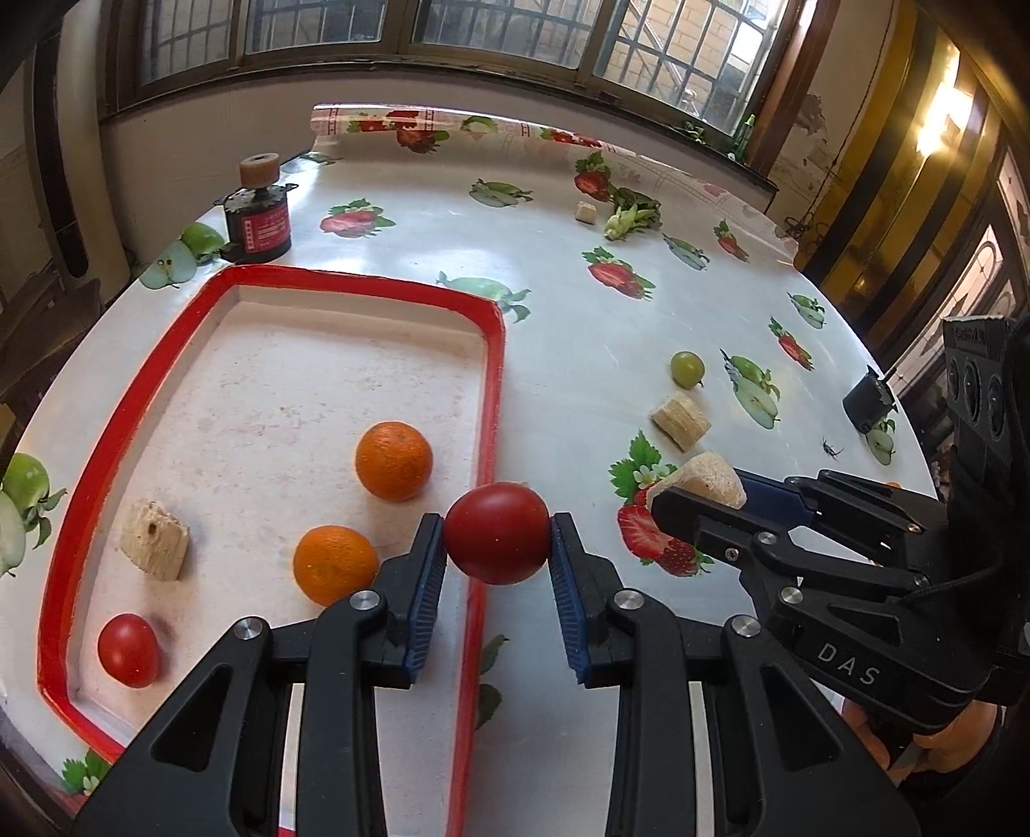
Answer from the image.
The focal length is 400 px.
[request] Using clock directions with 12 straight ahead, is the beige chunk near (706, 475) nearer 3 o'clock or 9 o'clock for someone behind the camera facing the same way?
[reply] 3 o'clock
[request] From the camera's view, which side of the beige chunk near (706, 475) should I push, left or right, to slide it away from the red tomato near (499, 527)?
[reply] Left
